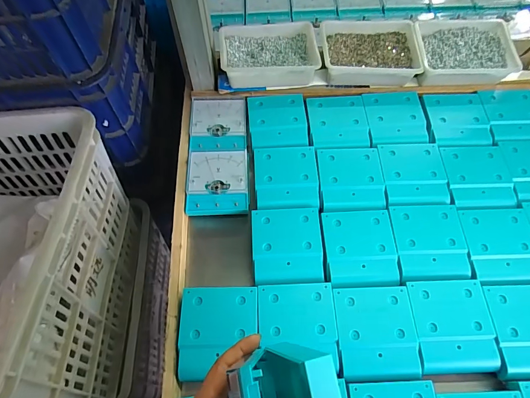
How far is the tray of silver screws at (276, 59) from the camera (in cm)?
65.4
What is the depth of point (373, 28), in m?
0.620
